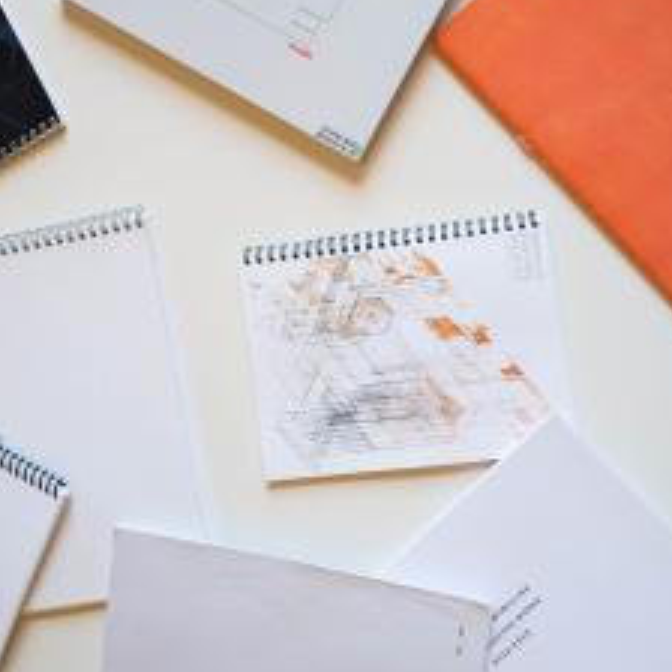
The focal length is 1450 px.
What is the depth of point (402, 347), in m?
1.025
